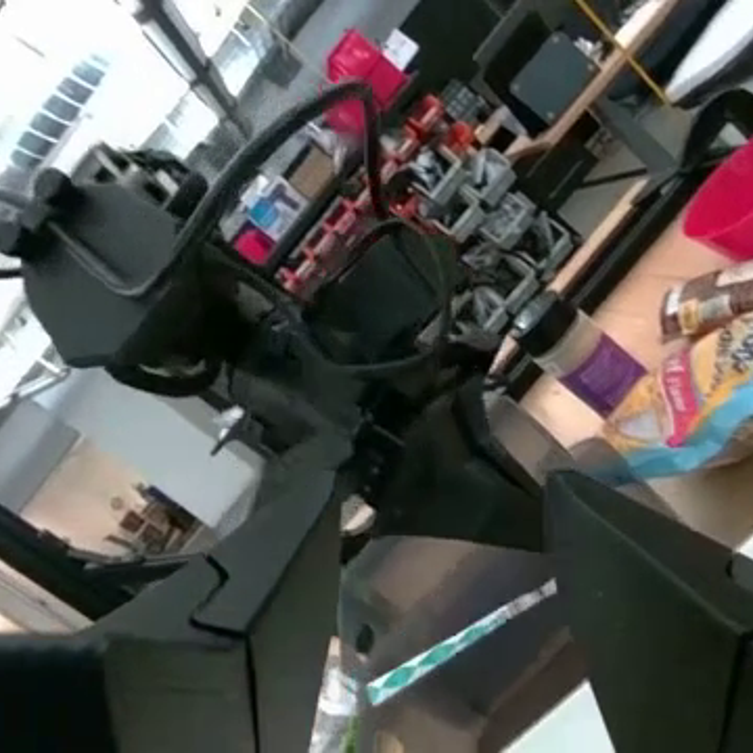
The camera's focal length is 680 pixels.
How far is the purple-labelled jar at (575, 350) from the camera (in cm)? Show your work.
True span ≈ 4.2 cm
Edge pixels: (555, 374), (596, 326)
Span in pixels = √((596 − 555)² + (374 − 326)²) = 63 px
Depth = focal length × true span ÷ span in pixels = 680 × 4.2 ÷ 63 = 45.3 cm
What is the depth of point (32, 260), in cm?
25.4
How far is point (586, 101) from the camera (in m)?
2.102
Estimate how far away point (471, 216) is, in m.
2.207
